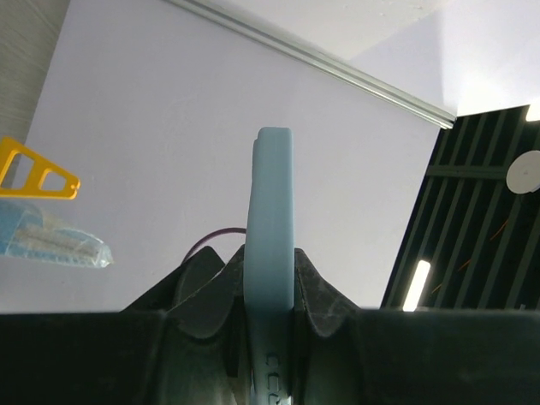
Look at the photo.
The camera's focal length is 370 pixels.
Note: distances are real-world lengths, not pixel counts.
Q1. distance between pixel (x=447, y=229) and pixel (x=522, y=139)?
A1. 0.688 m

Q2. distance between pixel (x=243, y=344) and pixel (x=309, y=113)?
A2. 0.859 m

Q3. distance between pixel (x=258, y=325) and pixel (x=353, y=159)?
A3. 0.898 m

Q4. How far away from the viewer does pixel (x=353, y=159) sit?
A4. 0.950 m

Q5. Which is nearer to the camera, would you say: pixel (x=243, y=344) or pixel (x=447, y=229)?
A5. pixel (x=243, y=344)

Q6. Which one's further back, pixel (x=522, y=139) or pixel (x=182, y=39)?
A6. pixel (x=522, y=139)

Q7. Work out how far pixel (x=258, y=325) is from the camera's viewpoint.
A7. 0.090 m

